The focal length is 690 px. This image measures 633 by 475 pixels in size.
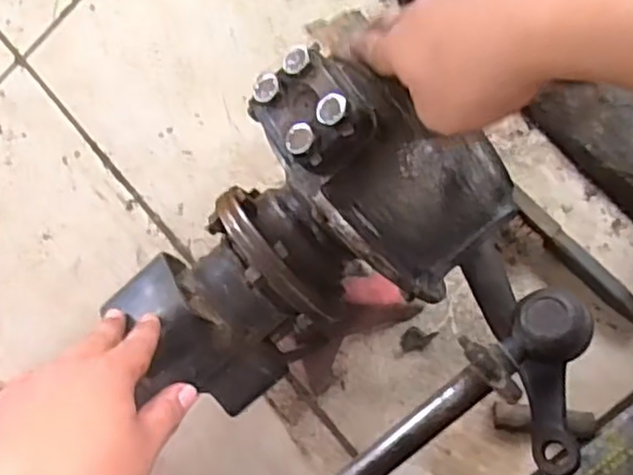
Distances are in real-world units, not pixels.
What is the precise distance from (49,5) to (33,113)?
13.5cm

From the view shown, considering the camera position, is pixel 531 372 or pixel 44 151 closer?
pixel 531 372

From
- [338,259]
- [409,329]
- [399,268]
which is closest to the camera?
[399,268]

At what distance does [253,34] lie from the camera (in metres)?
0.812

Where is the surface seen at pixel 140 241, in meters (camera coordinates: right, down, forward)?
(-0.216, 0.005, 0.843)

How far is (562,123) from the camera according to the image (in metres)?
0.738

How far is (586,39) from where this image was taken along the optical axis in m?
0.264

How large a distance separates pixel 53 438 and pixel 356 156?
0.728 ft

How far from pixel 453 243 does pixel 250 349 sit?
0.184 metres

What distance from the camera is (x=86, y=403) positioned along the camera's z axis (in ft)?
1.144

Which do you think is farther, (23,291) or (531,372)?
(23,291)

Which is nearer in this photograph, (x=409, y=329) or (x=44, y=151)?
(x=409, y=329)

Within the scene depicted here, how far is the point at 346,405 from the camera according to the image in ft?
2.599

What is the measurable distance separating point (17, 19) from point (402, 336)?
614mm

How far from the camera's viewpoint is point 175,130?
0.833 meters

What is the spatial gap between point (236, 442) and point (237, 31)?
487mm

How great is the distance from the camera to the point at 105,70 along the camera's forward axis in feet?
2.779

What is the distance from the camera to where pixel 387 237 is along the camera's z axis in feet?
1.408

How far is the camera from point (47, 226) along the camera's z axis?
86.7 cm

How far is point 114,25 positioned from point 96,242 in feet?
0.874

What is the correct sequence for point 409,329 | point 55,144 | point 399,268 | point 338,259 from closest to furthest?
point 399,268, point 338,259, point 409,329, point 55,144

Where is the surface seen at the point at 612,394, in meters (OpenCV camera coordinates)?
(0.310, 0.164, 0.731)

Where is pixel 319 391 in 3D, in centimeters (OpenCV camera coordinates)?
(0.3, 17.7, 79.6)
